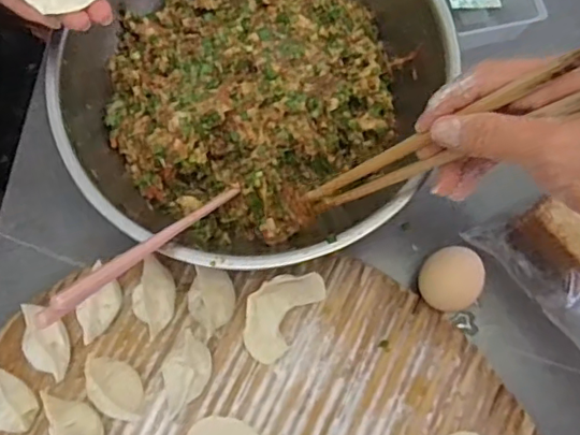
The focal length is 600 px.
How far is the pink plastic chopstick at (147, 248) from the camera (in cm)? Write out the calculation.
Edges: (37, 320), (237, 187)
Actual size ≈ 13.4 cm
Size in the image = √((237 - 37)² + (320 - 187)²) = 240 px
Distance from the camera = focal length · actual size / size in the image = 600 · 13.4 / 240 = 33.5 cm
